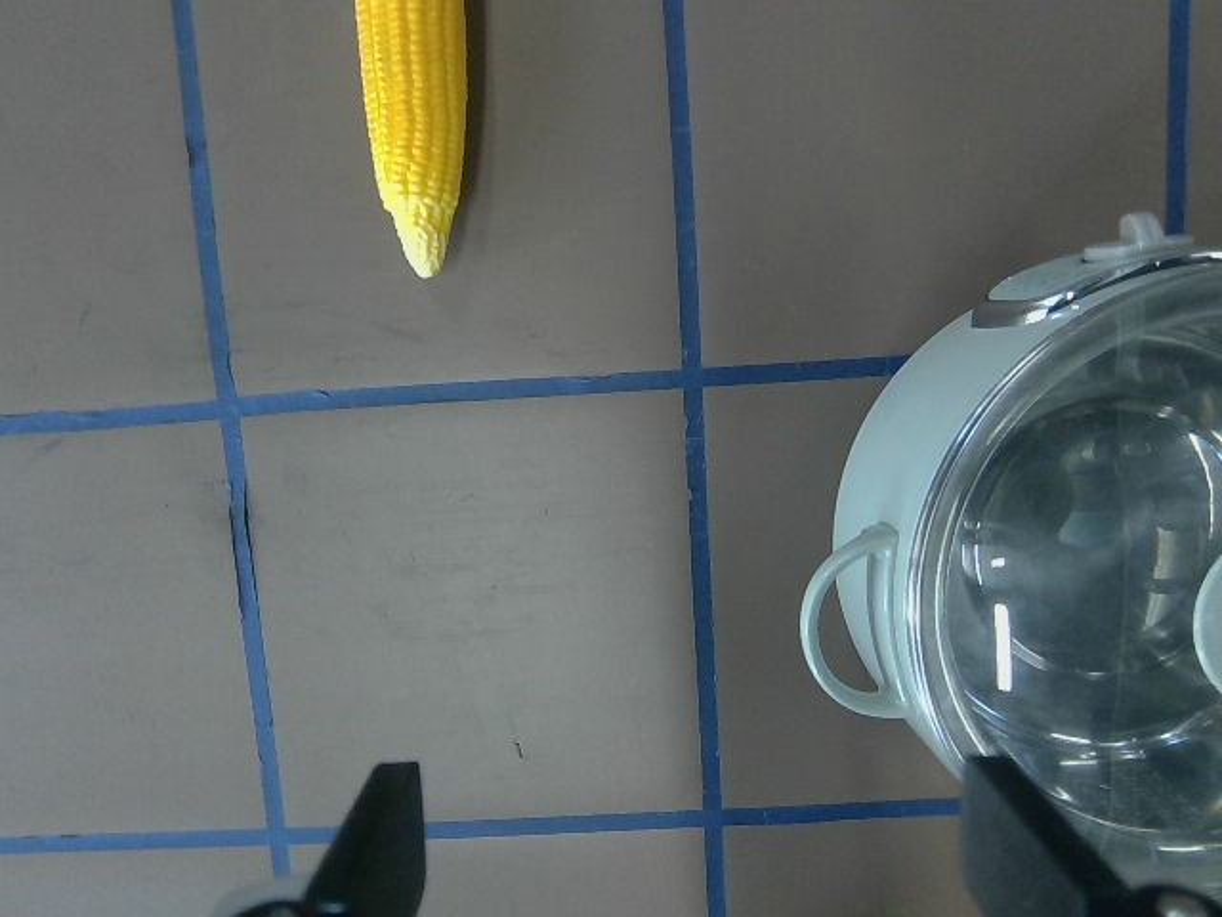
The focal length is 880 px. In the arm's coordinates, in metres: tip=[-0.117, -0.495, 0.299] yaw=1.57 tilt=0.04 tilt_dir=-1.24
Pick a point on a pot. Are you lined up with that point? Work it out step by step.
Pot: pixel (883, 553)
Going straight down, the gripper lands at: (661, 505)
Offset right in the picture ≈ 0.082 m
Offset up in the picture ≈ 0.002 m
Picture right, in the arm's axes = (cos(yaw), sin(yaw)) = (cos(1.57), sin(1.57)) = (0.001, 1.000)
Picture up, in the arm's axes = (-sin(yaw), cos(yaw)) = (-1.000, 0.001)
Move = offset right × picture right + offset up × picture up = 0.082 × (0.001, 1.000) + 0.002 × (-1.000, 0.001) = (-0.002, 0.082) m
New position = tip + move = (-0.117, -0.495) + (-0.002, 0.082) = (-0.119, -0.413) m
Distance to move = √((-0.002)² + 0.082²) = 0.082 m
Lined up (within 0.02 m)? 0.082 ≥ 0.02, so no
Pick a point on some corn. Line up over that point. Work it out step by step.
Corn: pixel (419, 117)
Going straight down, the gripper lands at: (661, 505)
Offset right in the picture ≈ -0.108 m
Offset up in the picture ≈ 0.183 m
Picture right, in the arm's axes = (cos(yaw), sin(yaw)) = (cos(1.57), sin(1.57)) = (0.001, 1.000)
Picture up, in the arm's axes = (-sin(yaw), cos(yaw)) = (-1.000, 0.001)
Move = offset right × picture right + offset up × picture up = -0.108 × (0.001, 1.000) + 0.183 × (-1.000, 0.001) = (-0.183, -0.108) m
New position = tip + move = (-0.117, -0.495) + (-0.183, -0.108) = (-0.300, -0.603) m
Distance to move = √((-0.183)² + (-0.108)²) = 0.212 m
Lined up before moving (within 0.02 m)? 0.212 ≥ 0.02, so no
